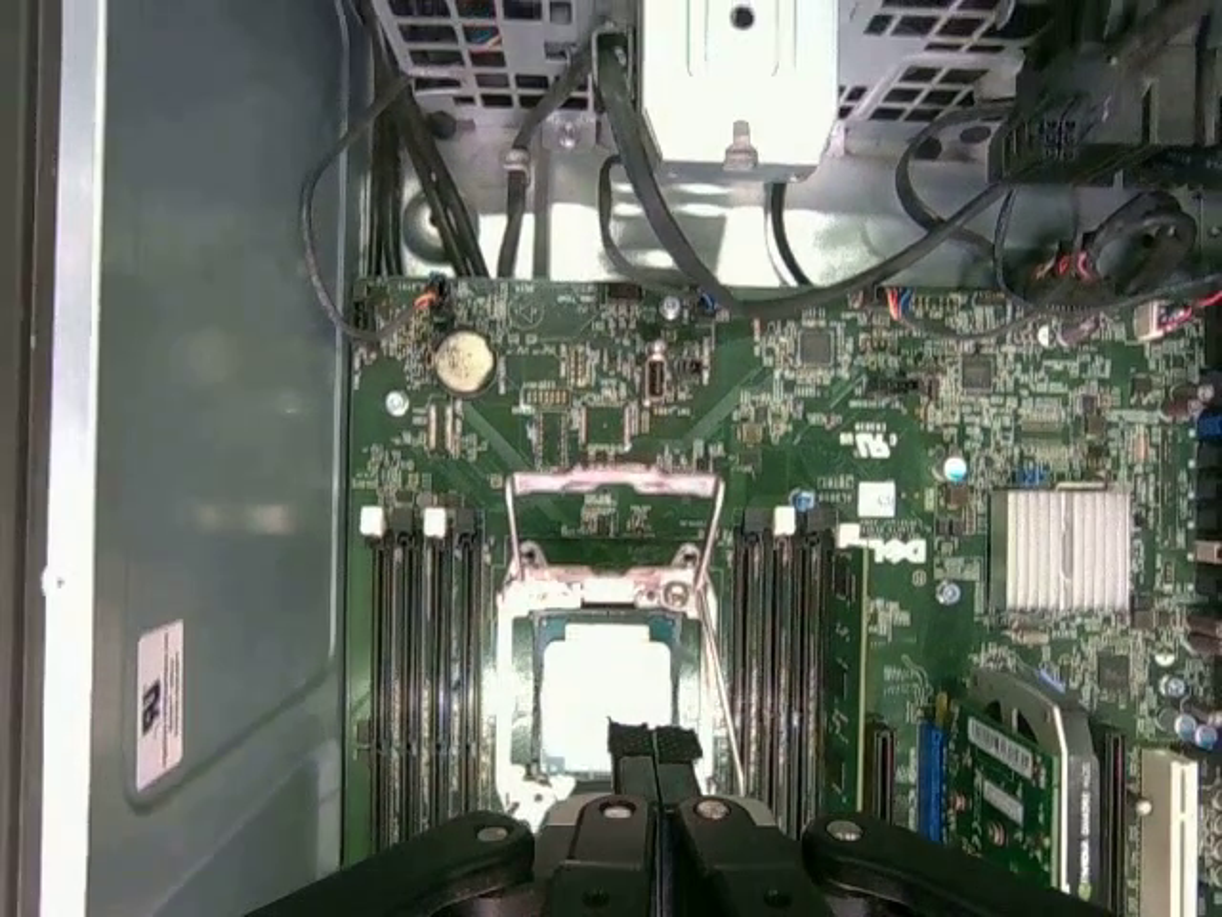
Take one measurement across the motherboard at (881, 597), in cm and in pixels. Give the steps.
Actual size ~ 30.5 cm
Edges: (346, 564), (1200, 618)
Size in pixels = sqrt((1200 - 346)**2 + (618 - 564)**2) = 856 px
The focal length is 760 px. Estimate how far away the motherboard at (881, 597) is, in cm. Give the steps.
Depth = focal length * actual size / size in pixels = 760 * 30.5 / 856 = 27.1 cm
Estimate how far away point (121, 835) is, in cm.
14.0
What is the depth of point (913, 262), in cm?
25.8
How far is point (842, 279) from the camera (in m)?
0.26
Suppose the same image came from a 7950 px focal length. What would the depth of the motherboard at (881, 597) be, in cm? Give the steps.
Depth = focal length * actual size / size in pixels = 7950 * 30.5 / 856 = 283.3 cm
